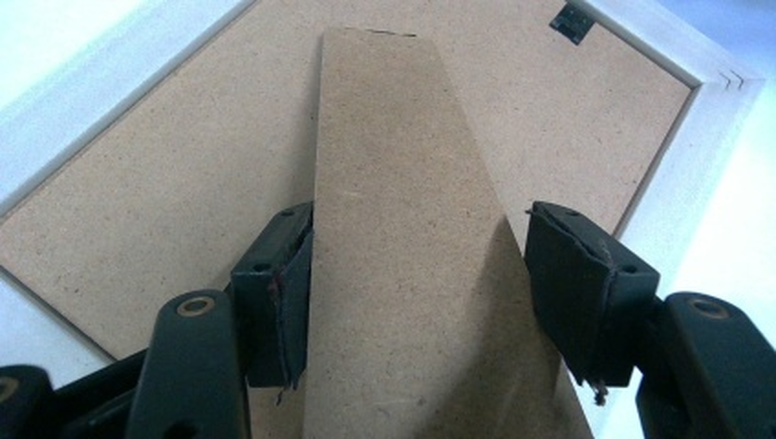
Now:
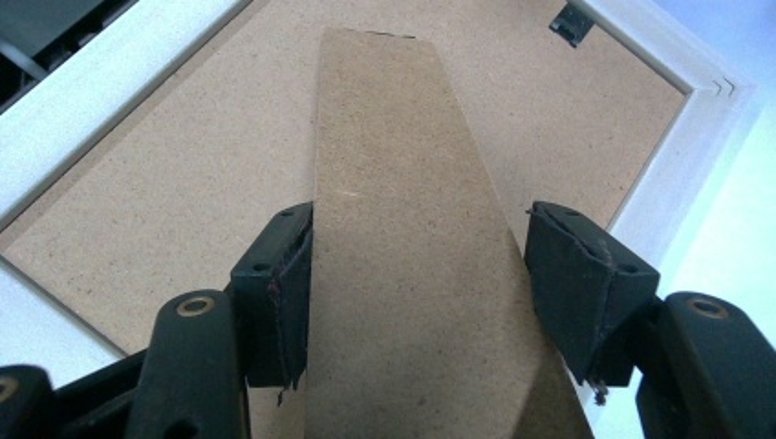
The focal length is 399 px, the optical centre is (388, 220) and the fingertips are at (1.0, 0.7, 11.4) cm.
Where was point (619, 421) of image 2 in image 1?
[619, 419]
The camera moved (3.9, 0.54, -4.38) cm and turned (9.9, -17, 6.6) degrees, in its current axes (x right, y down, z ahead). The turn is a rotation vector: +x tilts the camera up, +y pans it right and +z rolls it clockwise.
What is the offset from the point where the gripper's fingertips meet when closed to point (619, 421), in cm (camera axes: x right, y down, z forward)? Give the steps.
Same point in image 1: (619, 419)
Lens distortion: small
With the camera's turn undone = (619, 419) rotated by (-9.9, 17, -6.6) degrees = (907, 546)
Parallax in x = 907 - 619 = 288 px
Pixels from centre = 907 - 388 = 519 px
Depth = (focal length * move right - pixels from centre * move ahead) / parallax = (399 * 3.9 - 519 * (-4.38)) / 288 = (1556.1 - (-2273.22)) / 288 = 3829.32 / 288 = 13.3 cm
Right of the camera = (x - centre x) * depth / focal length = (619 - 388) * 13.3 / 399 = 7.7 cm
Down from the camera = (y - centre y) * depth / focal length = (421 - 220) * 13.3 / 399 = 6.7 cm
From the fingertips = (right, down, depth) - fingertips = (7.7, 6.7, 13.3) - (1.0, 0.7, 11.4) = (6.7, 6.0, 1.9) cm
Between the fingers? no
